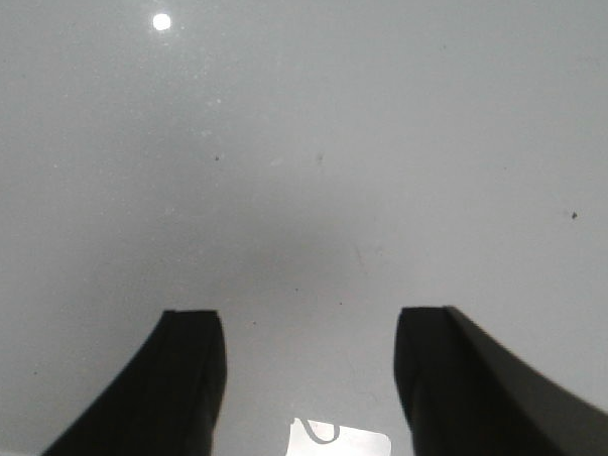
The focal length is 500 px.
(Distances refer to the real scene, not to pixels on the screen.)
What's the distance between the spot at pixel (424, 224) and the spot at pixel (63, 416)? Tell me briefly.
About 213 mm, straight-line.
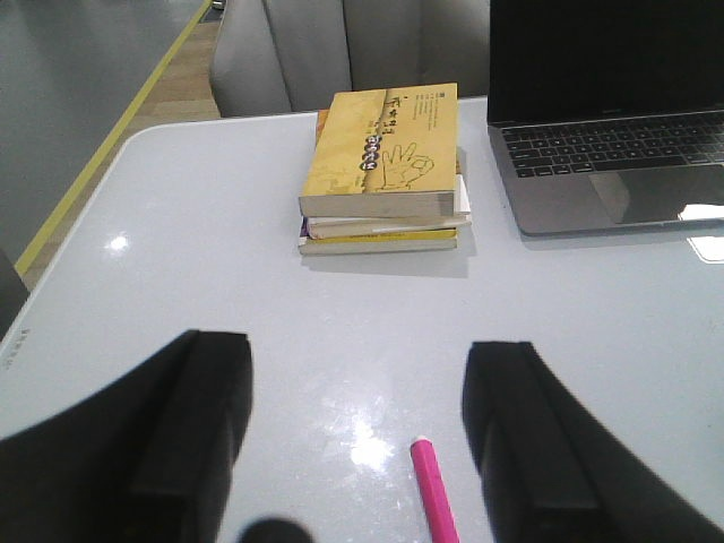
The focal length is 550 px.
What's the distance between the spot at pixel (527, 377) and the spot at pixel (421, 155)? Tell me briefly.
About 458 mm, straight-line.
